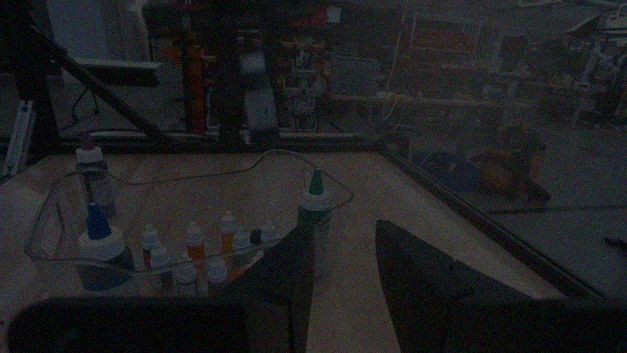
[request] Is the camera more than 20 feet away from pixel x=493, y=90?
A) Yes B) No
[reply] B
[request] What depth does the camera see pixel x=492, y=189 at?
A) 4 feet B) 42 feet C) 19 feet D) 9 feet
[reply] D
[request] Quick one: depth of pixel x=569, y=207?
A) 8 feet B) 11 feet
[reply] A
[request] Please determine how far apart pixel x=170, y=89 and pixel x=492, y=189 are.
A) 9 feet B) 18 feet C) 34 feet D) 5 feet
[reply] A
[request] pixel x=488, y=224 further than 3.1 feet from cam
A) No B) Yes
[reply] A
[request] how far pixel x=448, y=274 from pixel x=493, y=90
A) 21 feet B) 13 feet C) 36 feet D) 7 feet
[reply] B
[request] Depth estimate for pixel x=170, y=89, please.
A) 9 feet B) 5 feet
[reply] A
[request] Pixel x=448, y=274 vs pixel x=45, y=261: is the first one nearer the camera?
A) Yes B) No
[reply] A
